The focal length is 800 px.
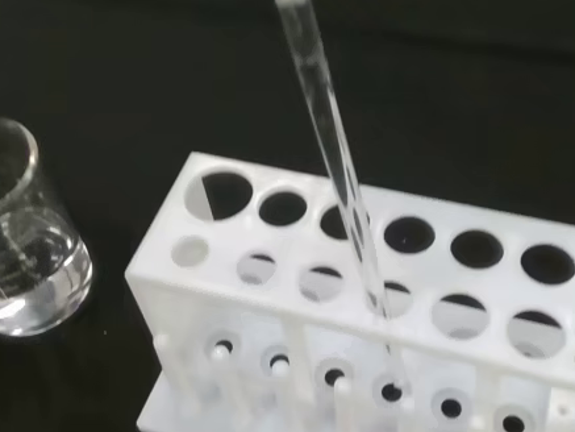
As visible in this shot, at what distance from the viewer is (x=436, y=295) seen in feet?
1.049

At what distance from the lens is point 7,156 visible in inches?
16.21

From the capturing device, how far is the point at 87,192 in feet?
1.618

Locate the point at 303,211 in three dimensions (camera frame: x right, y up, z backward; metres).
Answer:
(0.008, 0.002, -0.386)

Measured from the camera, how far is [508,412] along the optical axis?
0.376m

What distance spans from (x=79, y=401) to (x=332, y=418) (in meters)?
0.126

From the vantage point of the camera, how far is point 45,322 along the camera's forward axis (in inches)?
17.02

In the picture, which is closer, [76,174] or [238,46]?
[76,174]

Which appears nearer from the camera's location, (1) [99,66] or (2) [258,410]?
(2) [258,410]

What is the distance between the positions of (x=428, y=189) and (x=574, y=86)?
0.413 feet

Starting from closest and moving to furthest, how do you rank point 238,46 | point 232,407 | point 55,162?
point 232,407
point 55,162
point 238,46

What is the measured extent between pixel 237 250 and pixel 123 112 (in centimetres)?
22.5

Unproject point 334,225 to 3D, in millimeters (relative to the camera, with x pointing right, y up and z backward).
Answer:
(21, -4, -360)

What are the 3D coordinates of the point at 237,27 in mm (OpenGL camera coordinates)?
(-36, 136, -576)

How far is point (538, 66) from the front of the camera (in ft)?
1.695

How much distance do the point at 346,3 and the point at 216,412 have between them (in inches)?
12.65

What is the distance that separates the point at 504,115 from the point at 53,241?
0.906ft

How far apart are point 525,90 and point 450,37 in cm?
7.0

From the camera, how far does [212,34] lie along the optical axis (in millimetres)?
573

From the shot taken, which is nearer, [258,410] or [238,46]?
[258,410]

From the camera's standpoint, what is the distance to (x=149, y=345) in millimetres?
424

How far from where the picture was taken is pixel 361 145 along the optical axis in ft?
1.614

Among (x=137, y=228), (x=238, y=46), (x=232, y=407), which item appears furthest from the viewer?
(x=238, y=46)
